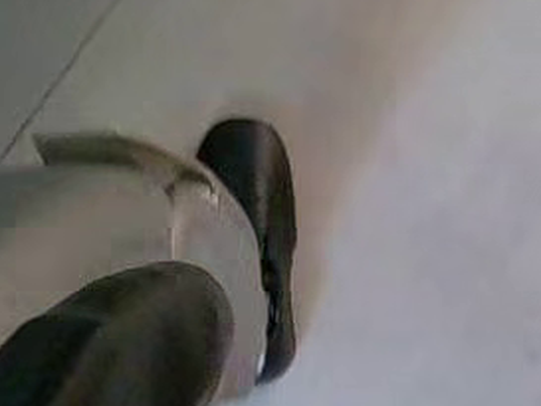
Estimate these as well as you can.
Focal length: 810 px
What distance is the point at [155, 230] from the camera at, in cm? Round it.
29 cm
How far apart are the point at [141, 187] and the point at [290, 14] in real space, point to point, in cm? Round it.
31 cm
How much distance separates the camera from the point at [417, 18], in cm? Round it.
57 cm
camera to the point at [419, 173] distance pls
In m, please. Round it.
0.58 m
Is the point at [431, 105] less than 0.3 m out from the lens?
nope
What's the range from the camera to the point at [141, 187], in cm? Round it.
31 cm
